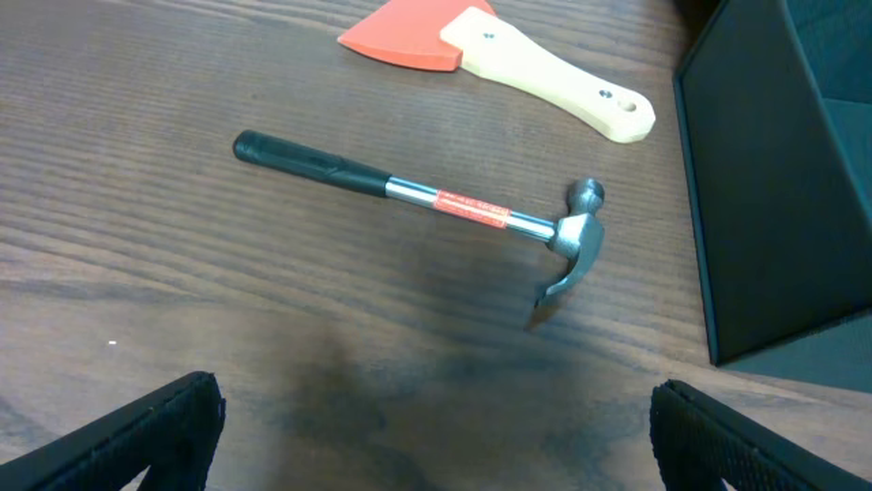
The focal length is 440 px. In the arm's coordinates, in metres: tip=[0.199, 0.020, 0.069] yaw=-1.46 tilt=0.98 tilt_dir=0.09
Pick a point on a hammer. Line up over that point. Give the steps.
Hammer: pixel (570, 236)
Where the gripper would land: (428, 443)
Error right in the picture ≈ 0.061 m
Error up in the picture ≈ 0.084 m
Picture right, in the arm's axes = (cos(yaw), sin(yaw)) = (cos(-1.46), sin(-1.46)) = (0.111, -0.994)
Picture up, in the arm's axes = (-sin(yaw), cos(yaw)) = (0.994, 0.111)
Move = error right * picture right + error up * picture up = 0.061 * (0.111, -0.994) + 0.084 * (0.994, 0.111) = (0.090, -0.051) m
Goal = tip + move = (0.199, 0.020) + (0.090, -0.051) = (0.289, -0.031) m
Length of the move = sqrt(0.090^2 + (-0.051)^2) = 0.103 m
Lined up to begin with (within 0.02 m)? 0.103 >= 0.02, so no
